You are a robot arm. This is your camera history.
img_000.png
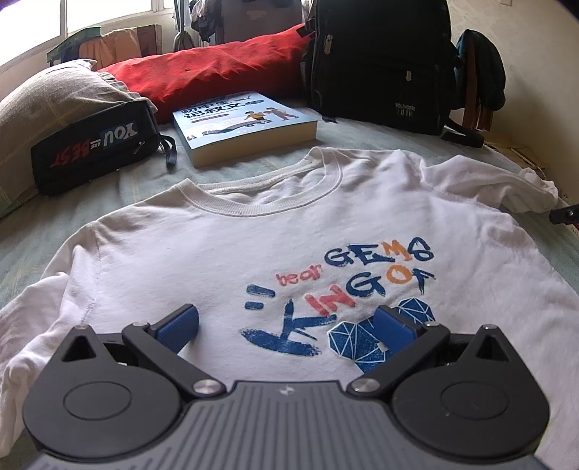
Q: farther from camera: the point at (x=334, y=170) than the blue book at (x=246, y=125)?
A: No.
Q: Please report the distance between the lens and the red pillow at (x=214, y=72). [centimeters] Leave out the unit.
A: 49.8
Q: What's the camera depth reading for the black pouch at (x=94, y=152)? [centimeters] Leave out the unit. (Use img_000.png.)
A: 29.6
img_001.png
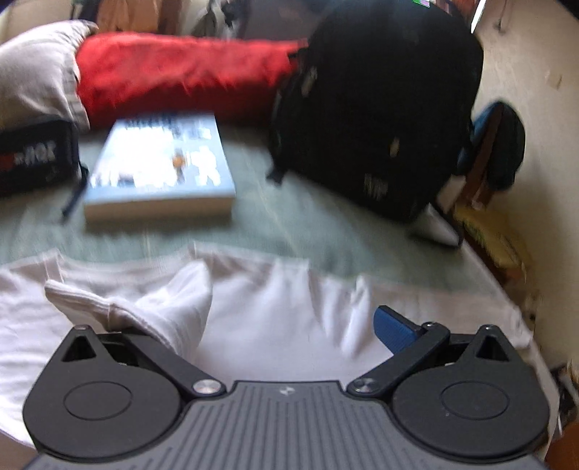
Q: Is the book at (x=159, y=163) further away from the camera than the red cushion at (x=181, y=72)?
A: No.
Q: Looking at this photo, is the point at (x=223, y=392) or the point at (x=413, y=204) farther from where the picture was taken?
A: point at (x=413, y=204)
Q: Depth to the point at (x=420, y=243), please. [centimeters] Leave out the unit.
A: 42.1
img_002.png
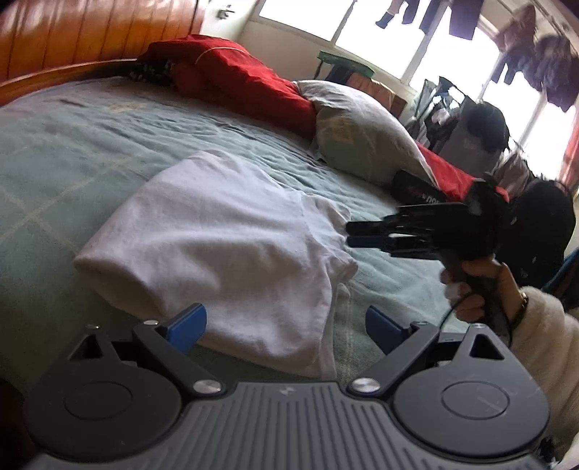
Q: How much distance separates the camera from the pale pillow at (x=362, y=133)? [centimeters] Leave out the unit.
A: 70.5
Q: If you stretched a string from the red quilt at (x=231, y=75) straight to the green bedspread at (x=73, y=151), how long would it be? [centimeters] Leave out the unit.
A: 59.9
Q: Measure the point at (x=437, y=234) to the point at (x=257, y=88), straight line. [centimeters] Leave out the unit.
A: 70.3
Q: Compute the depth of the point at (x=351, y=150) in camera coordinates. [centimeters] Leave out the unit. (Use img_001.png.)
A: 40.7
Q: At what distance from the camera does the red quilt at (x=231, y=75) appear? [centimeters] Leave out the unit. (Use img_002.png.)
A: 70.0
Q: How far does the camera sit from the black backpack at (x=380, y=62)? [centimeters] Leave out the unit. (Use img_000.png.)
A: 42.3
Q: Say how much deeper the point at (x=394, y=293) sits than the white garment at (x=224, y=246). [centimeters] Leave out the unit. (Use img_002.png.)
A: 12.0
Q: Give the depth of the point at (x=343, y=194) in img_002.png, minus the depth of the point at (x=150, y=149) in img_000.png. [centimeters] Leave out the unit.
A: 21.1
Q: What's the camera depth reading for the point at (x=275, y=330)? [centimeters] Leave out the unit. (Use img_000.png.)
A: 14.1
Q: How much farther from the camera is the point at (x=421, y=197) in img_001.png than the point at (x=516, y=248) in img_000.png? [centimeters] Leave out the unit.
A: 23.4
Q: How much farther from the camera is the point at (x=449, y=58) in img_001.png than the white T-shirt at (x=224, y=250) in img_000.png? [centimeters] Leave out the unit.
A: 10.2
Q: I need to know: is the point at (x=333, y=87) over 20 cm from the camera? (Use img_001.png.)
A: Yes.
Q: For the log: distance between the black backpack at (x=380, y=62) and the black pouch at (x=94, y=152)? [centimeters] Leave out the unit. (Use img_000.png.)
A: 52.8
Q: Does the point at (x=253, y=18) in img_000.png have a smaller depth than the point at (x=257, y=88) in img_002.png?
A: No.
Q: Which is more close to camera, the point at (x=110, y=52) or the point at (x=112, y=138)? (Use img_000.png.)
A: point at (x=112, y=138)
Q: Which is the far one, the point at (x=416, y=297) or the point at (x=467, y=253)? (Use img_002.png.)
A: point at (x=416, y=297)
